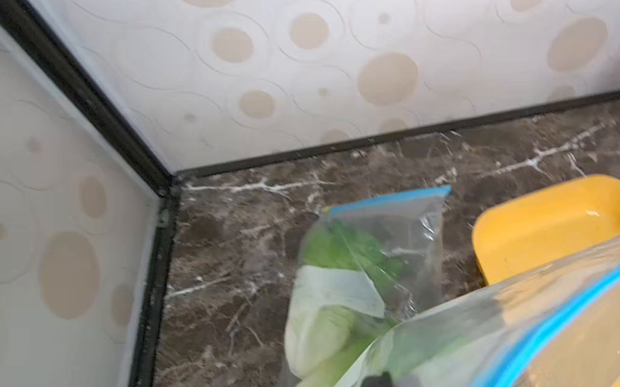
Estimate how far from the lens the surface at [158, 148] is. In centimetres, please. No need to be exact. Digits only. 77
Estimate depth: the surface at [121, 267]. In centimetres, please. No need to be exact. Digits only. 70
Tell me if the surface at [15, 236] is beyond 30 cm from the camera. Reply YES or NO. YES
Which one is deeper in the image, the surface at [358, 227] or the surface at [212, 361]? surface at [212, 361]
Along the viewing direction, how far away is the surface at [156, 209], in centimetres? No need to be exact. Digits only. 81
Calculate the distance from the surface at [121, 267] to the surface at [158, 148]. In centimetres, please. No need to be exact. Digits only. 19
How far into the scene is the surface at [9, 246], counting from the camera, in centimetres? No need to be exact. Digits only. 52
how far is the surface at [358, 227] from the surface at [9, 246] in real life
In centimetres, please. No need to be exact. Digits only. 38
